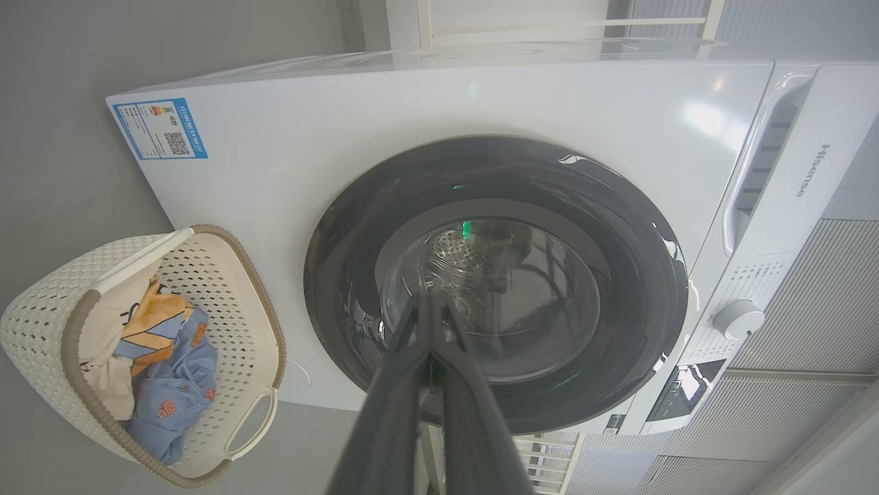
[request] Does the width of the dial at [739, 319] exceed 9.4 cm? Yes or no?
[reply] No.
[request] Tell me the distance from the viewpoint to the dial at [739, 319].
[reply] ~0.384 m.
